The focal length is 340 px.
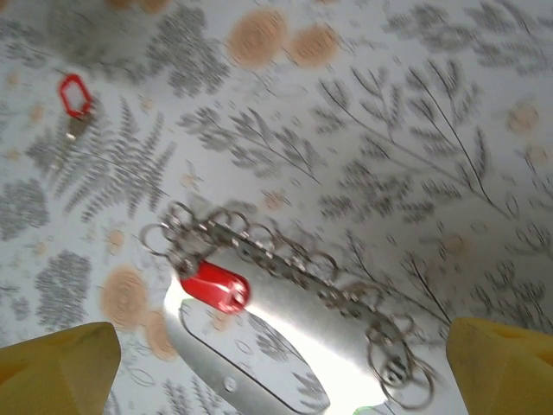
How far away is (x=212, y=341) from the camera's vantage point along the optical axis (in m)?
0.197

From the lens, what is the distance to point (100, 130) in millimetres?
261

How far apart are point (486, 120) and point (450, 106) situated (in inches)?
0.71

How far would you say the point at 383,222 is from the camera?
17.3 centimetres

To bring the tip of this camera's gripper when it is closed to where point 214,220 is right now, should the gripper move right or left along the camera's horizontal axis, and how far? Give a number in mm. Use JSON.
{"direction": "left", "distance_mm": 41}

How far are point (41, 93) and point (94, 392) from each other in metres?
0.307

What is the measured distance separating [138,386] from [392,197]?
191 mm

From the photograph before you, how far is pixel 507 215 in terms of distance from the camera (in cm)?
15.4

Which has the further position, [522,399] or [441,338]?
[441,338]

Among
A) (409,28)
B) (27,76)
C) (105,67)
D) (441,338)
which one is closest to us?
(441,338)

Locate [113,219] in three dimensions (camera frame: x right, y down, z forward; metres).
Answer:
(-0.119, 0.009, 0.241)

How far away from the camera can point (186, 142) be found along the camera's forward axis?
0.228 meters

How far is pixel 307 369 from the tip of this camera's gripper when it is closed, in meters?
0.096

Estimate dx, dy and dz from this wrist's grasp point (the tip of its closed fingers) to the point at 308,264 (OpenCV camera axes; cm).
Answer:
(1.5, -0.4, 9.1)

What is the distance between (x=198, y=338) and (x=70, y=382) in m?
0.133

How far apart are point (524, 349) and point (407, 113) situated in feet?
0.443

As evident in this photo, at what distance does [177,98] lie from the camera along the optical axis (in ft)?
0.780

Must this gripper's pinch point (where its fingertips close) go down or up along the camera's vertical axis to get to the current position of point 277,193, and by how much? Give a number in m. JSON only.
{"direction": "up", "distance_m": 0.044}

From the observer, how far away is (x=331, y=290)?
0.581 feet

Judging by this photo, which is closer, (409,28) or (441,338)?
(441,338)

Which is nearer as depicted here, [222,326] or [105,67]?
[222,326]

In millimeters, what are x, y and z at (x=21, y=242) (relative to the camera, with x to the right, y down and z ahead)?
(-211, 29, 273)

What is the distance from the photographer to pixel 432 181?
0.168 metres

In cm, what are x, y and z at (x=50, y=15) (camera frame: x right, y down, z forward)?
(-21.3, -17.9, 31.1)

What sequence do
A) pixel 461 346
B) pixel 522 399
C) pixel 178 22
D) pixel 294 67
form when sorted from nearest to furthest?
pixel 522 399
pixel 461 346
pixel 294 67
pixel 178 22

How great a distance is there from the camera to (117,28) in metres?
0.274

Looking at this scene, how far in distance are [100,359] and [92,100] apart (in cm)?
24.7
